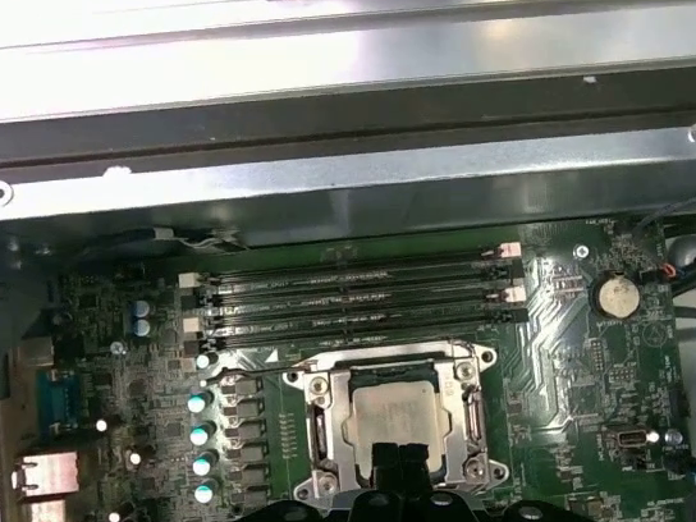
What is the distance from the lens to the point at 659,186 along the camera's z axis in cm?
19.0

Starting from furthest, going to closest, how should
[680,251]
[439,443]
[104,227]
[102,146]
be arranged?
[680,251], [439,443], [104,227], [102,146]

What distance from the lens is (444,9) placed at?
0.28 m

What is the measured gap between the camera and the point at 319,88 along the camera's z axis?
0.28 metres

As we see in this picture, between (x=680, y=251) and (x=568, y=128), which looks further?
(x=680, y=251)

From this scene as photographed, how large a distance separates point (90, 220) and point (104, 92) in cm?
14.6

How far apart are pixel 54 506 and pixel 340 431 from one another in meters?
0.12

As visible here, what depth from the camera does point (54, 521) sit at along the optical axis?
8.35 inches

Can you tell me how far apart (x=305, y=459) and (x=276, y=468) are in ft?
0.05

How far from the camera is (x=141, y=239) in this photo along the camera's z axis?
19.9 cm

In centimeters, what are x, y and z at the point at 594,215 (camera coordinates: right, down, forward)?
(12.1, -2.2, 24.4)

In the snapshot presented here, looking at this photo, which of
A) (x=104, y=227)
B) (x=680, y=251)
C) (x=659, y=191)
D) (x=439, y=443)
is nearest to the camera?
(x=104, y=227)

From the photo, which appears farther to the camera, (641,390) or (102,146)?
(641,390)

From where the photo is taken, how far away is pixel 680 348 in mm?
256

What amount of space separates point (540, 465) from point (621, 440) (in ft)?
0.13

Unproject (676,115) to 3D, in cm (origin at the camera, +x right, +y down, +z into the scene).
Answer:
(6.6, -2.9, 9.9)

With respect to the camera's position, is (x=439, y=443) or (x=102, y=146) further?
(x=439, y=443)

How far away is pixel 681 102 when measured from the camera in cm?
9.9

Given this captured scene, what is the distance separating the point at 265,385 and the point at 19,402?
0.343ft

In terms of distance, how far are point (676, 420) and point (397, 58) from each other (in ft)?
0.78

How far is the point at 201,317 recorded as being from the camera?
230mm

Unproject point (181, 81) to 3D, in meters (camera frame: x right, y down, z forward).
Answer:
(-0.091, -0.099, 0.282)

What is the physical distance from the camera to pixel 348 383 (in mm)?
237
